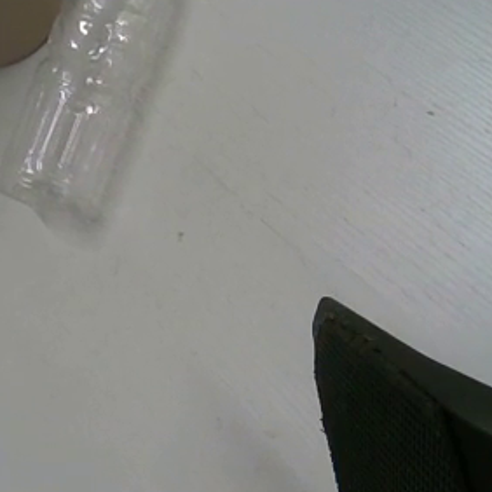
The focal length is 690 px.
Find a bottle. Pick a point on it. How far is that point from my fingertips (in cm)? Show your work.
Where the fingertips would meet: pixel (121, 311), depth ~ 14.9 cm
Bottle: pixel (112, 28), depth ~ 43.8 cm
Ahead = object depth - fingertip depth = 43.8 - 14.9 = 28.9 cm
Right of the fingertips ~ -1.8 cm
Down from the fingertips ~ -14.9 cm
Distance = sqrt(ahead**2 + right**2 + down**2) = sqrt(28.9**2 + (-1.8)**2 + (-14.9)**2) = 32.6 cm
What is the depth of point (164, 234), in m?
0.432
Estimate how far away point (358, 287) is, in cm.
36.1
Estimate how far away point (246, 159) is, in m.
0.407
